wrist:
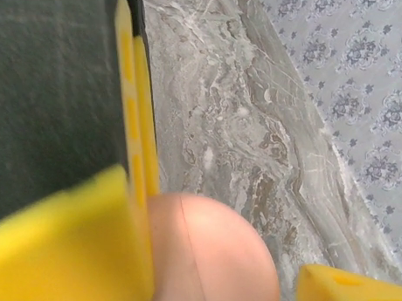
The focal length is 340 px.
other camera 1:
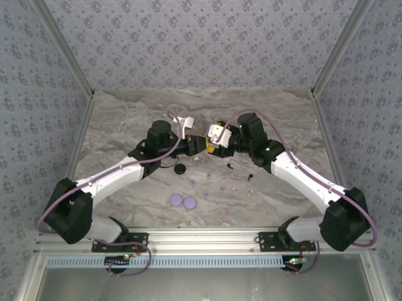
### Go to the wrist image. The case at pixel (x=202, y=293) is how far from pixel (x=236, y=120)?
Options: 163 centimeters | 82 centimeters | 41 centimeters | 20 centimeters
41 centimeters

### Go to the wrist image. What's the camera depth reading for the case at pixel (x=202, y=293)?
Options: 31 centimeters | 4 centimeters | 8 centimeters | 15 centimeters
8 centimeters

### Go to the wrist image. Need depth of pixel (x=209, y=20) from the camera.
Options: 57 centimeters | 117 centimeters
57 centimeters

